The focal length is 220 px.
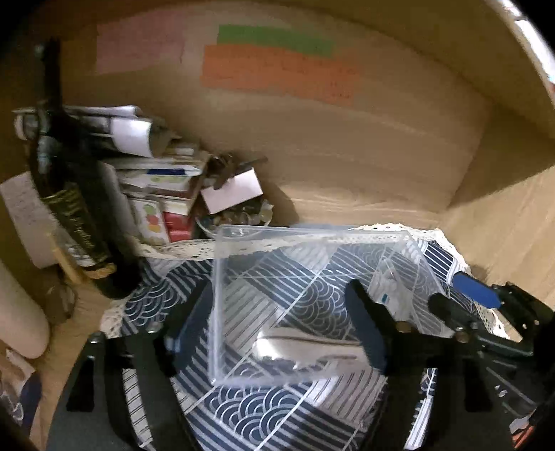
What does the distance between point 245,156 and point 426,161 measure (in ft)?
1.05

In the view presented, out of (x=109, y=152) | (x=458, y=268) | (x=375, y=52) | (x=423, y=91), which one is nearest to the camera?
(x=109, y=152)

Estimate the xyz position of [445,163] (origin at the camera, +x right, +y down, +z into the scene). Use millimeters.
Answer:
(325, -121, 320)

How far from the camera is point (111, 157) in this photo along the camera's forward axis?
0.573 feet

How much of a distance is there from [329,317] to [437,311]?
0.447ft

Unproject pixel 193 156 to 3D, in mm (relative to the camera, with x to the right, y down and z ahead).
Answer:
(-100, -82, 236)

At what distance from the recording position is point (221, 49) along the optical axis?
0.20m

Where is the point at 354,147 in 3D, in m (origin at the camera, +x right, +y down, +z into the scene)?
(0.117, -0.119, 0.305)

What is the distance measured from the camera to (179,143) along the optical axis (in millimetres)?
249

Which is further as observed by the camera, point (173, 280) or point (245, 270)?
point (245, 270)

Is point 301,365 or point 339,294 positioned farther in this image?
point 339,294

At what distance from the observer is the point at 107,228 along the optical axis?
0.17 m

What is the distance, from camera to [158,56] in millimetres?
187

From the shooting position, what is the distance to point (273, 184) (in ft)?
1.12

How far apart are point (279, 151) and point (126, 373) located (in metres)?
0.34

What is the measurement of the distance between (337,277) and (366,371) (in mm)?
138

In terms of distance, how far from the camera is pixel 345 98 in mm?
253

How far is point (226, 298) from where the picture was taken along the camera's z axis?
9.47 inches

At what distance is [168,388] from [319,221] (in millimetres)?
373

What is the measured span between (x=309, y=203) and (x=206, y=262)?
0.651ft

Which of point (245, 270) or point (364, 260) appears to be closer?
point (245, 270)

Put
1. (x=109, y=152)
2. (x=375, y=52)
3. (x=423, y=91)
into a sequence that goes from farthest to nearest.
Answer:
(x=423, y=91)
(x=375, y=52)
(x=109, y=152)

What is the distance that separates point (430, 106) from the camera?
249mm
